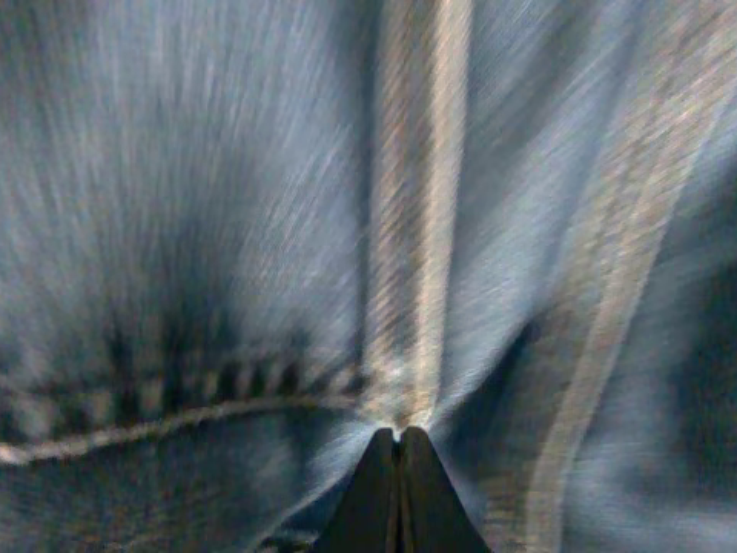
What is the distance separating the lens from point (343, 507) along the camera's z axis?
0.214ft

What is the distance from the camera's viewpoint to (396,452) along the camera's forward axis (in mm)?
82

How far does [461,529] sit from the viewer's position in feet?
0.19

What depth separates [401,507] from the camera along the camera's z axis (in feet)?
0.23
